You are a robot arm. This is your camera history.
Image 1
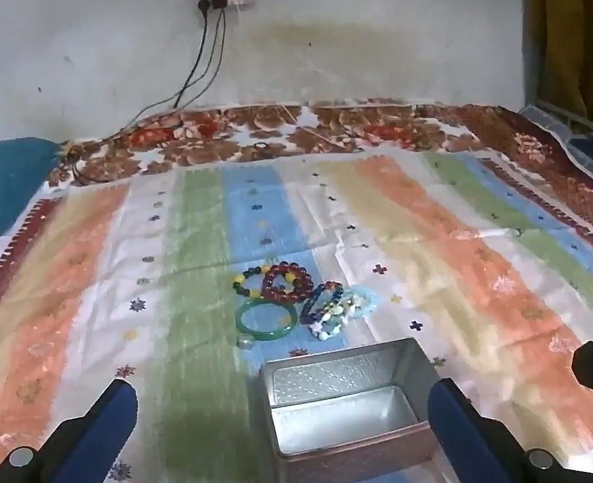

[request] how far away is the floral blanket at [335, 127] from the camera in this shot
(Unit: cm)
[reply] about 101.1 cm
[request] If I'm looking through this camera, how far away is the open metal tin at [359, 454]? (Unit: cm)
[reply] about 21.9 cm
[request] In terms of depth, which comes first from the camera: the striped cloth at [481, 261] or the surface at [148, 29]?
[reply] the striped cloth at [481, 261]
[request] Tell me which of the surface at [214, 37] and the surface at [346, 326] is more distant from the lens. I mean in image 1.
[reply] the surface at [214, 37]
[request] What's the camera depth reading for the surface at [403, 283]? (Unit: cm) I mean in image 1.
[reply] about 46.8 cm
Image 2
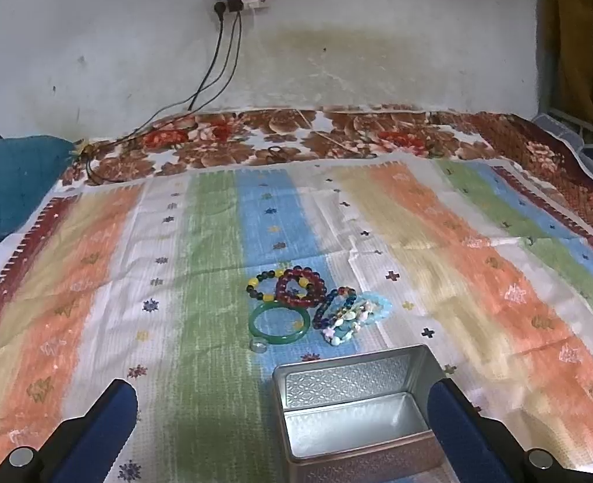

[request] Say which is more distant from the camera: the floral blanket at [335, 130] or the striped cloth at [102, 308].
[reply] the floral blanket
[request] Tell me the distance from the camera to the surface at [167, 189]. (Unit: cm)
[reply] about 76.0 cm
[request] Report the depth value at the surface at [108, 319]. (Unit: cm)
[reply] about 41.0 cm
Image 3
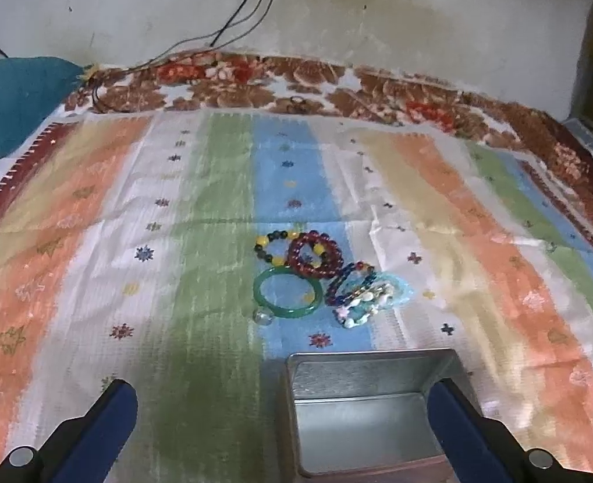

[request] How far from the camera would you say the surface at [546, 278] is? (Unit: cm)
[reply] about 46.6 cm
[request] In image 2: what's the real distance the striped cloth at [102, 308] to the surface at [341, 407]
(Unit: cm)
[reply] about 33.5 cm
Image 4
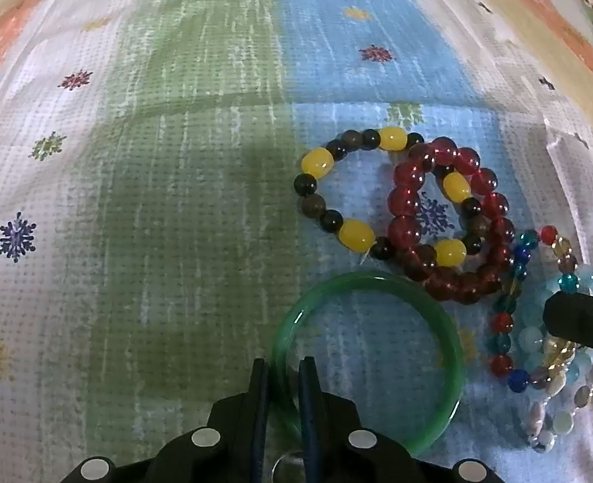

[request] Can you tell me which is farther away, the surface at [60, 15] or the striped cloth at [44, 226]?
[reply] the surface at [60, 15]
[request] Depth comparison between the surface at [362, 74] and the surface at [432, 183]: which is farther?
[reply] the surface at [362, 74]
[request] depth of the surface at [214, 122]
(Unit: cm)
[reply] about 16.4 cm
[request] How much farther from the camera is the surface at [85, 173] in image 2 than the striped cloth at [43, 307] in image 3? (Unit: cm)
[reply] 55.8 cm
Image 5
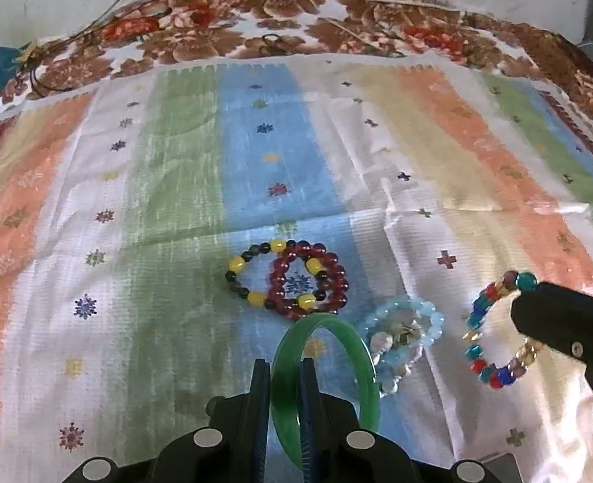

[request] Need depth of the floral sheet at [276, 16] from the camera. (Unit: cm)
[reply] about 70.3 cm
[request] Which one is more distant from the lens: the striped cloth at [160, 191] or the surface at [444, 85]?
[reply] the surface at [444, 85]
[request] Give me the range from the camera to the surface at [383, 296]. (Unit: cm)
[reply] about 29.3 cm
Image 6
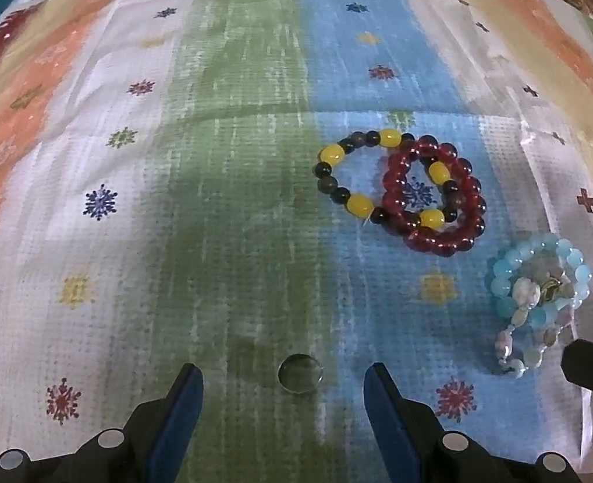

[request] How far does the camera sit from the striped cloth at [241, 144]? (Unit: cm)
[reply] about 21.7 cm
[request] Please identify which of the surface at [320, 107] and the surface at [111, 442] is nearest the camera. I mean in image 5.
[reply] the surface at [111, 442]
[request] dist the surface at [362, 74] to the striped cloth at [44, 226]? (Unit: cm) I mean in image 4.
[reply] about 18.2 cm
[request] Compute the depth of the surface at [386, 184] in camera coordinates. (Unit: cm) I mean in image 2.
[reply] about 79.0 cm
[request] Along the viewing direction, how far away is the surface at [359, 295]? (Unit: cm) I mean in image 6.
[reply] about 17.4 cm
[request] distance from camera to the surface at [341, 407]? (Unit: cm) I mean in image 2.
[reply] about 31.3 cm
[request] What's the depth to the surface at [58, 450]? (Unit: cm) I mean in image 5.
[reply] about 18.6 cm
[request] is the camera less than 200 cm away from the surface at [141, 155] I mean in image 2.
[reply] yes
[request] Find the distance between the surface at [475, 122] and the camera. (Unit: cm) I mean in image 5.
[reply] about 51.3 cm
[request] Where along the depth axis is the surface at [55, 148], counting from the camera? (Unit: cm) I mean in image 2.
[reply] about 85.5 cm
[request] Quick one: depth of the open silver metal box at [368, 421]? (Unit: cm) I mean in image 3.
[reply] about 27.1 cm
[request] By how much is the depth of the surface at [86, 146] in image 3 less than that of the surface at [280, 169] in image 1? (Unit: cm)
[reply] 21.8 cm
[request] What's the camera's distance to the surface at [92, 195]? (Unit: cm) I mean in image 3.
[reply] about 47.1 cm
